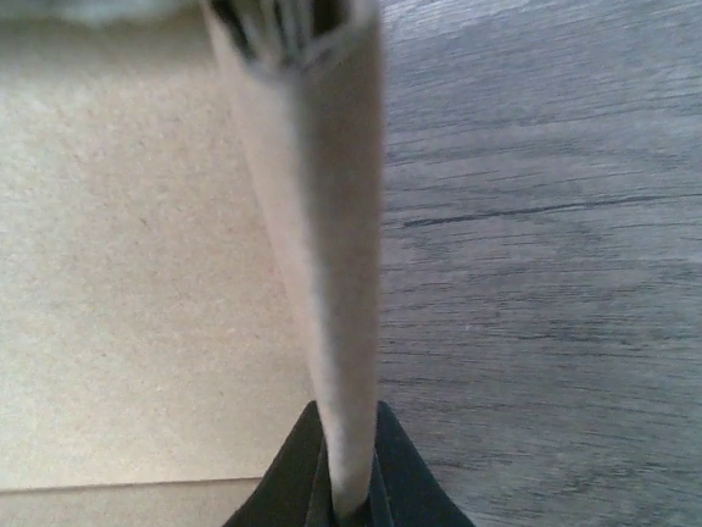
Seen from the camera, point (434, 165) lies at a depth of 168 millimetres.
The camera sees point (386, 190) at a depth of 173 millimetres.
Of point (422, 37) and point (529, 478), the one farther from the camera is point (422, 37).
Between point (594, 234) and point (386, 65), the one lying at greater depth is point (386, 65).
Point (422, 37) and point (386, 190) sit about 67 millimetres from each other.
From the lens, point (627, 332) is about 130 millimetres away.
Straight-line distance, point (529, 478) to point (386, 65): 154 millimetres.
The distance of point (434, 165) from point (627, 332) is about 80 millimetres.
